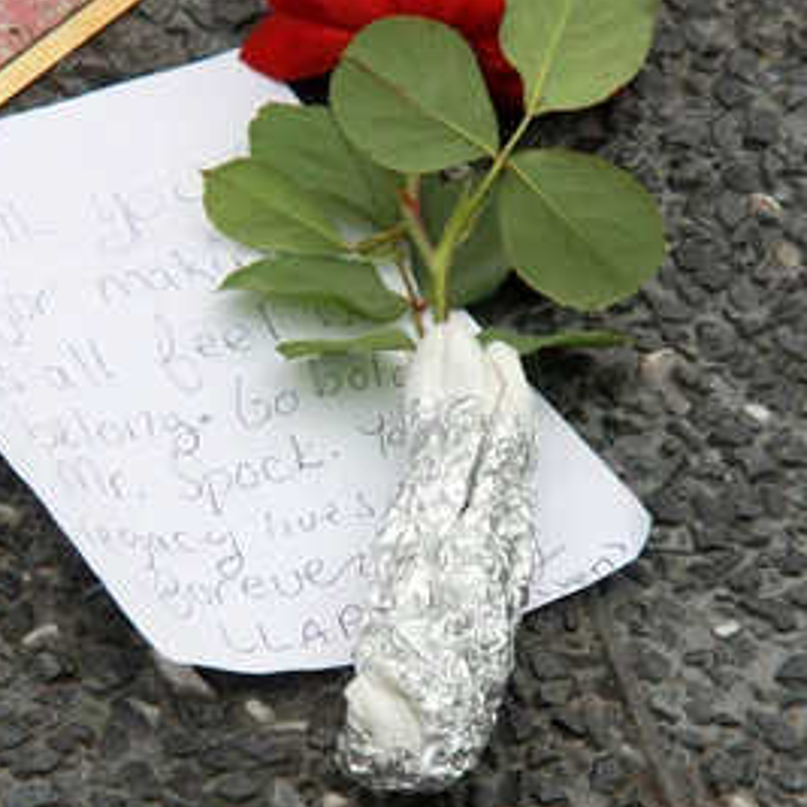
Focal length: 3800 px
Prompt: Find the distance between the handwritten note at (x=164, y=370) and the camera.
Response: 887 mm.

Prompt: distance from camera to the aluminum foil wrapping at (x=448, y=572)?
Response: 828 mm.

Prompt: Give me the range from the camera to the point at (x=255, y=469).
Response: 874 mm.

